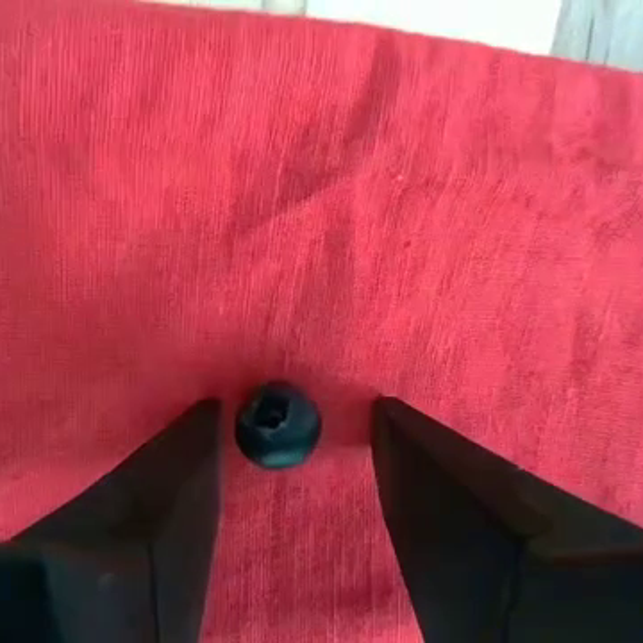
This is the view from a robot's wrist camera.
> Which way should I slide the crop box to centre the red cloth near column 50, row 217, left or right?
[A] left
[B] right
A
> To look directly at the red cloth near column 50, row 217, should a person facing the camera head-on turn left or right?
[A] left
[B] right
B
